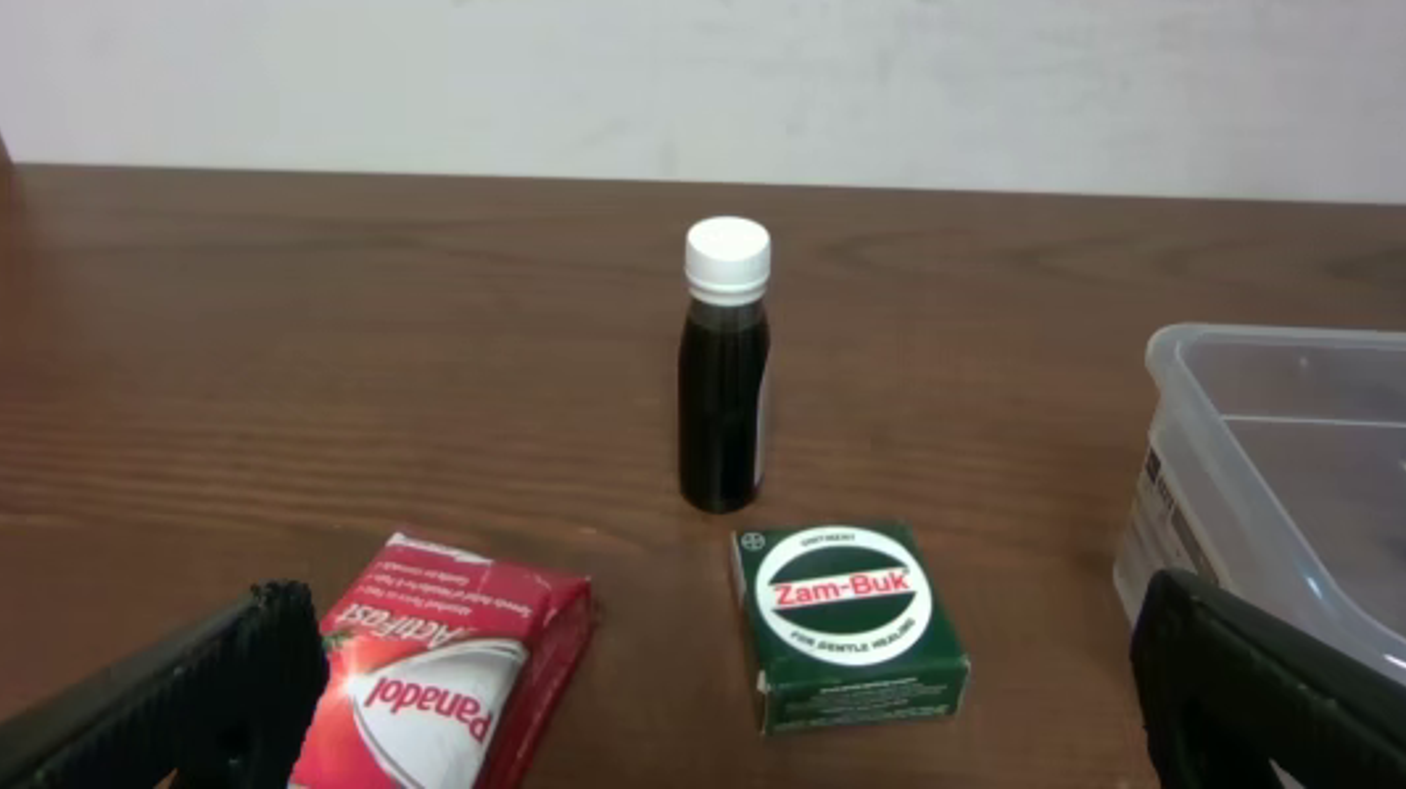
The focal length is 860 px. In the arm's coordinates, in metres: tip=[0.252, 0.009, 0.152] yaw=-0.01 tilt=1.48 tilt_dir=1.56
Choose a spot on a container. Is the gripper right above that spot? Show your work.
Container: pixel (1344, 441)
Going straight down, the gripper lands: below the image
Gap right in the image ≈ 0.217 m
Gap up in the image ≈ 0.157 m
Image right, in the arm's axes = (cos(yaw), sin(yaw)) = (cos(-0.01), sin(-0.01)) = (1.000, -0.010)
Image up, in the arm's axes = (-sin(yaw), cos(yaw)) = (0.010, 1.000)
Move = gap right × image right + gap up × image up = 0.217 × (1.000, -0.010) + 0.157 × (0.010, 1.000) = (0.219, 0.155) m
New position = tip + move = (0.252, 0.009) + (0.219, 0.155) = (0.471, 0.164) m
Distance to move = √(0.219² + 0.155²) = 0.268 m
Lined up (within 0.02 m)? 0.268 ≥ 0.02, so no
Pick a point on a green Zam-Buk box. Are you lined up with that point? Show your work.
Green Zam-Buk box: pixel (855, 655)
Going straight down, the gripper lands: below the image
Gap right in the image ≈ 0.050 m
Gap up in the image ≈ 0.104 m
Image right, in the arm's axes = (cos(yaw), sin(yaw)) = (cos(-0.01), sin(-0.01)) = (1.000, -0.010)
Image up, in the arm's axes = (-sin(yaw), cos(yaw)) = (0.010, 1.000)
Move = gap right × image right + gap up × image up = 0.050 × (1.000, -0.010) + 0.104 × (0.010, 1.000) = (0.051, 0.103) m
New position = tip + move = (0.252, 0.009) + (0.051, 0.103) = (0.303, 0.112) m
Distance to move = √(0.051² + 0.103²) = 0.115 m
Lined up (within 0.02 m)? 0.115 ≥ 0.02, so no
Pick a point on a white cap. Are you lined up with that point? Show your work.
White cap: pixel (729, 244)
Going straight down, the gripper lands: below the image
Gap right in the image ≈ 0.010 m
Gap up in the image ≈ 0.197 m
Image right, in the arm's axes = (cos(yaw), sin(yaw)) = (cos(-0.01), sin(-0.01)) = (1.000, -0.010)
Image up, in the arm's axes = (-sin(yaw), cos(yaw)) = (0.010, 1.000)
Move = gap right × image right + gap up × image up = 0.010 × (1.000, -0.010) + 0.197 × (0.010, 1.000) = (0.012, 0.197) m
New position = tip + move = (0.252, 0.009) + (0.012, 0.197) = (0.264, 0.206) m
Distance to move = √(0.012² + 0.197²) = 0.197 m
Lined up (within 0.02 m)? 0.197 ≥ 0.02, so no
